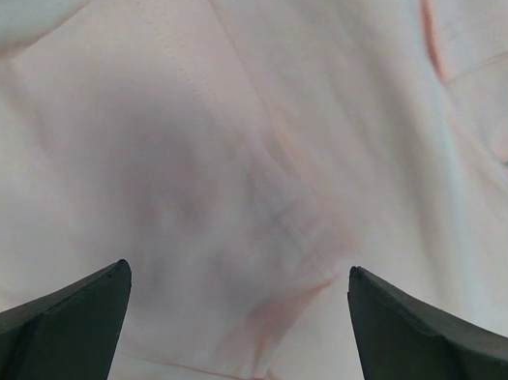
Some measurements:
- the depth at the pink cloth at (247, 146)?
- Roughly 196 millimeters
- Give the horizontal offset in the image from the fingertips to the pink cloth.
- 2 millimeters right
